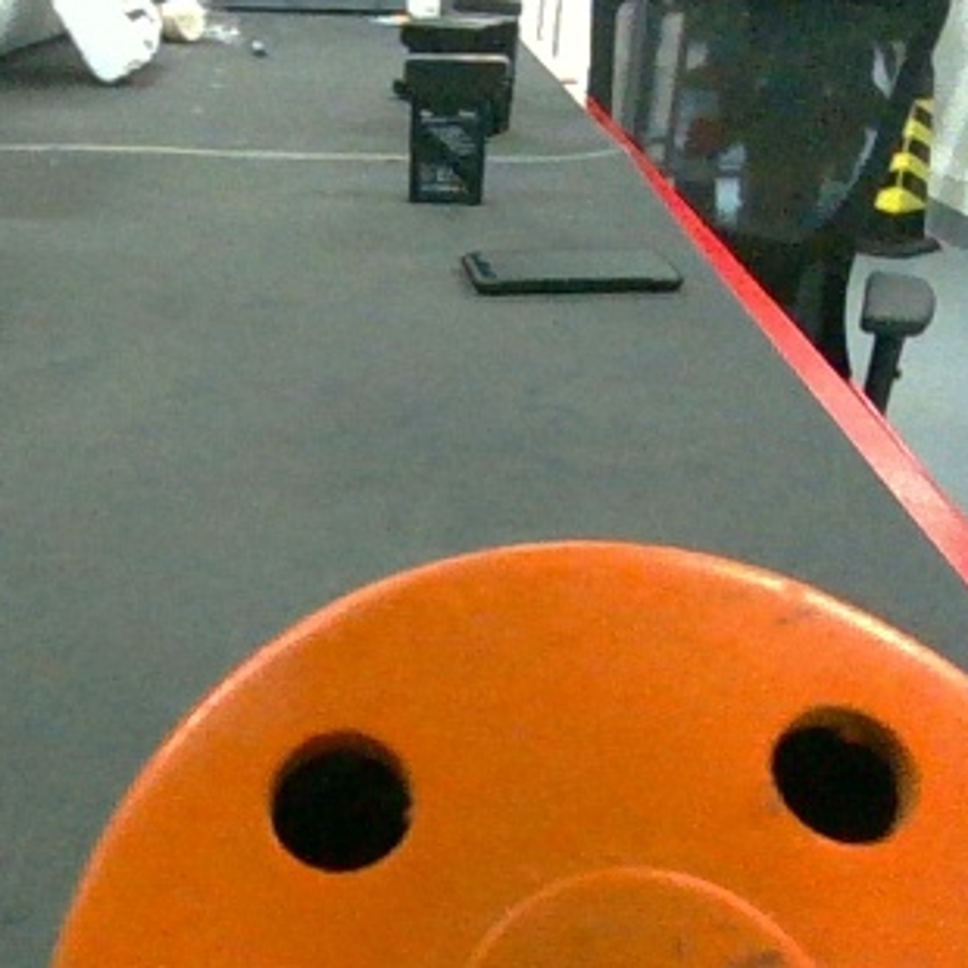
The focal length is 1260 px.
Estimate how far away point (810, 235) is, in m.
1.830
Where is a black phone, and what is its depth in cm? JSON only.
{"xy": [579, 266], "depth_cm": 101.9}
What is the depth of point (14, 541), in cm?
61.8
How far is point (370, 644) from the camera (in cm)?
8.8
